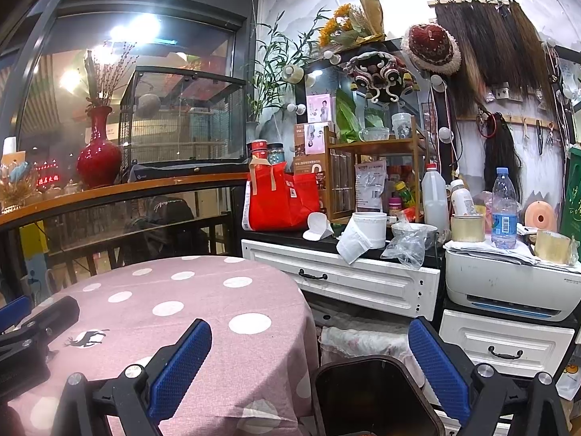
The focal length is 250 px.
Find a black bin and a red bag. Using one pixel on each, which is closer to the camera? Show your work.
Black bin: pixel (373, 394), depth ≈ 52.5 cm
Red bag: pixel (277, 203), depth ≈ 89.2 cm
Compare the depths: 52.5 < 89.2
Closer: black bin
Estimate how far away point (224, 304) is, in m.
0.452
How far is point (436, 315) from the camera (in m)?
0.594
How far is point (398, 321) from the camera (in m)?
0.743
